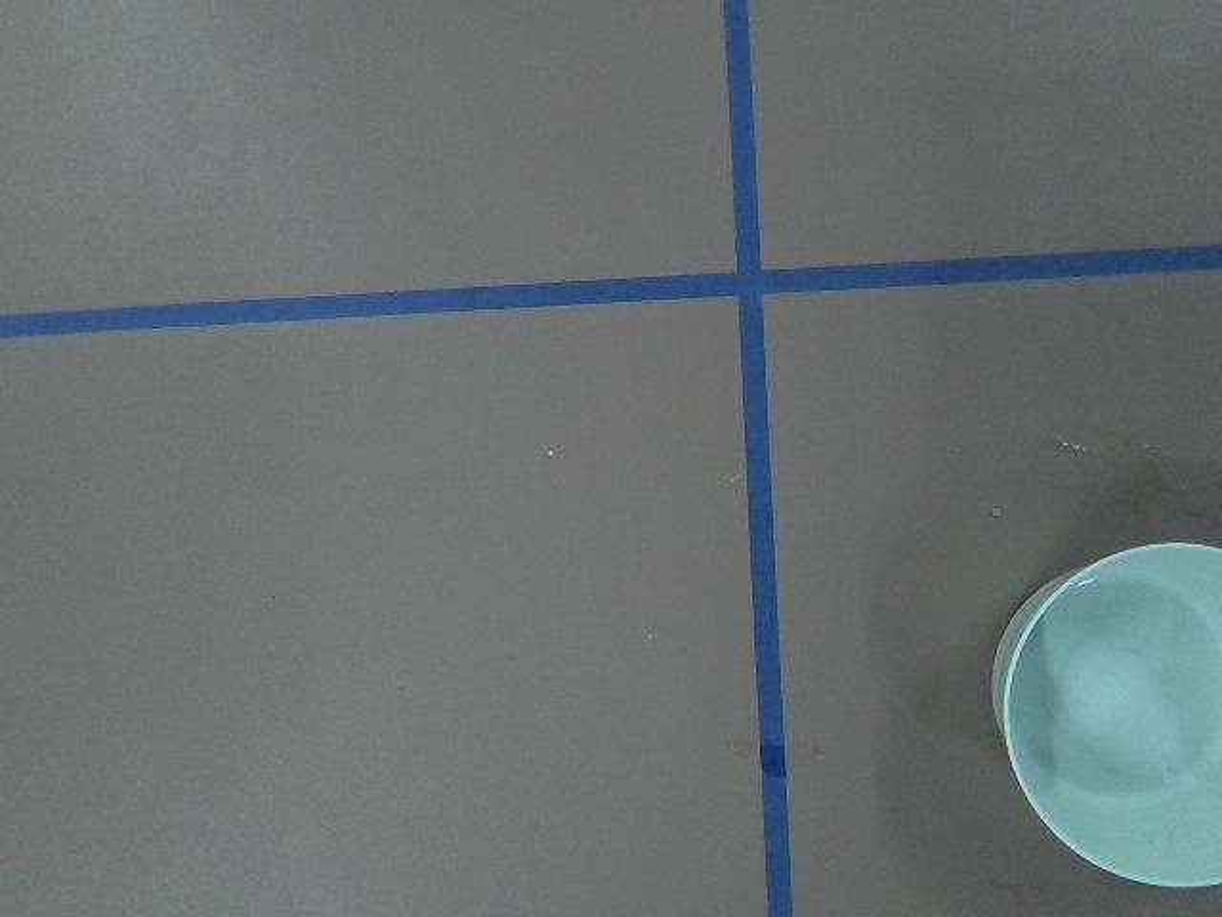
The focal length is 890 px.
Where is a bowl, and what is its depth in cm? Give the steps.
Pixel: (1127, 736)
Opposite edges: (1106, 558), (1106, 870)
Apparent size = 870 - 558 = 312 px
Physical size ≈ 11.8 cm
Distance = focal length * physical size / apparent size = 890 * 11.8 / 312 = 33.7 cm
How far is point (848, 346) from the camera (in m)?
0.37
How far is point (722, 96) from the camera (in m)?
0.38
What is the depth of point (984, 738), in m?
0.36
